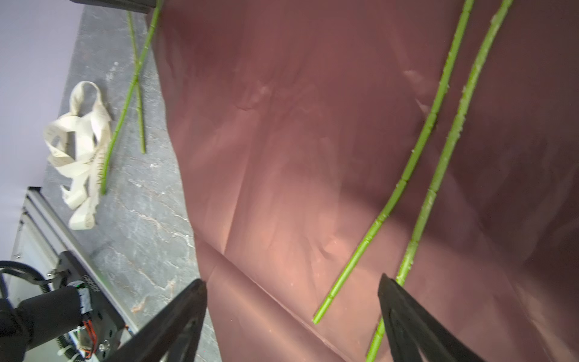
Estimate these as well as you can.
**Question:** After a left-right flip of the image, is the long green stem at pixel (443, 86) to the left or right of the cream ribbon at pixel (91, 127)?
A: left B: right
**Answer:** A: left

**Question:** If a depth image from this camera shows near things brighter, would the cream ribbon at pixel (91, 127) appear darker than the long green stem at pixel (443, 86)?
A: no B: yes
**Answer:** B: yes

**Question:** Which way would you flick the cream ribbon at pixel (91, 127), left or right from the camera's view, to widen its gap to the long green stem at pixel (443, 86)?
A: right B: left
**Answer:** B: left

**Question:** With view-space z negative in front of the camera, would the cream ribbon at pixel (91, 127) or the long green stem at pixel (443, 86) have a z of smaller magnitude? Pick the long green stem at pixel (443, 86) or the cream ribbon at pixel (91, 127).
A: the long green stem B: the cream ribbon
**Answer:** A: the long green stem

